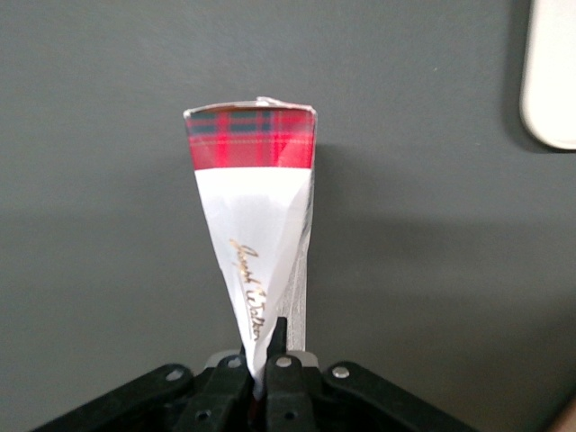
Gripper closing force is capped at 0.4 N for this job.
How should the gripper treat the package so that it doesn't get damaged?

Grip it lightly and steadily, since its thin walls could crush or crease.

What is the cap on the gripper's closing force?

The closing force is capped at 0.4 N.

Estimate the distance between the camera and pixel (449, 322).

28.0cm

I want to know how far the spot at (256, 226) is from the camera.

12.2cm

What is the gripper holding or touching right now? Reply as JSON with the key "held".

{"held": "white package with a red tartan end"}

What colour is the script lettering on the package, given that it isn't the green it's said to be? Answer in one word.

Gold

